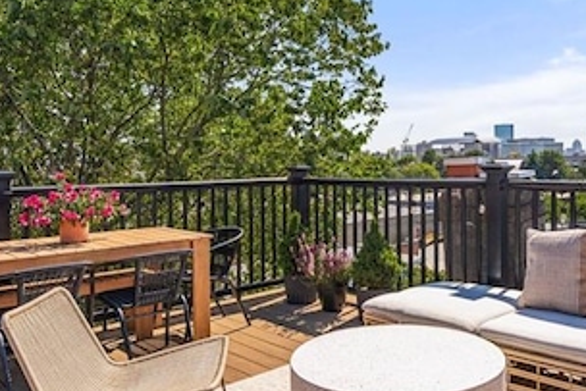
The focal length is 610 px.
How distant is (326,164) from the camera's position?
11.4 m

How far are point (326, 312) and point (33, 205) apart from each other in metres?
2.35

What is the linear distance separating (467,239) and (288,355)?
1.67 metres

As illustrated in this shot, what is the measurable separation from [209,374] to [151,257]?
5.00ft

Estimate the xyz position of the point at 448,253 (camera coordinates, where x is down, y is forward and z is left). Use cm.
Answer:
(46, 482, -126)

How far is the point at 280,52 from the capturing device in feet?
34.8

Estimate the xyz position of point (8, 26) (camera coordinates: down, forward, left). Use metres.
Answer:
(-2.24, 8.39, 3.65)

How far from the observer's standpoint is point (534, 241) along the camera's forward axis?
3542 millimetres

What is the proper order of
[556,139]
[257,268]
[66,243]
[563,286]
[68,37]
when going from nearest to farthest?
1. [563,286]
2. [66,243]
3. [257,268]
4. [68,37]
5. [556,139]

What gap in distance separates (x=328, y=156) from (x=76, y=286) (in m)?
7.97

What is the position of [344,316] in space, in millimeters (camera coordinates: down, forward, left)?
(976, 4988, -434)

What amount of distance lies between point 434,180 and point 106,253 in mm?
2460

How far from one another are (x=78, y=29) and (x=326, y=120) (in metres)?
4.40

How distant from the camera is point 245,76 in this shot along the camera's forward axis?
10404mm

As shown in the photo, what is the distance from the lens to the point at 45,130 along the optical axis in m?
9.54

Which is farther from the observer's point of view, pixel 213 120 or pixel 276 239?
pixel 213 120

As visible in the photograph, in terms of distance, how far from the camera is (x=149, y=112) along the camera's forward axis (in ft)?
34.5

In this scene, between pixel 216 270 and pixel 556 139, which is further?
pixel 556 139

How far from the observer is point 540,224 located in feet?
14.0

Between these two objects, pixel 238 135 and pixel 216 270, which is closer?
pixel 216 270

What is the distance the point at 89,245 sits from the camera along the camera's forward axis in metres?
4.00

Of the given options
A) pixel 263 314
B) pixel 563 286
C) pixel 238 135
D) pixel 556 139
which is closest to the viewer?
pixel 563 286

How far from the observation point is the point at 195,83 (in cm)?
1013
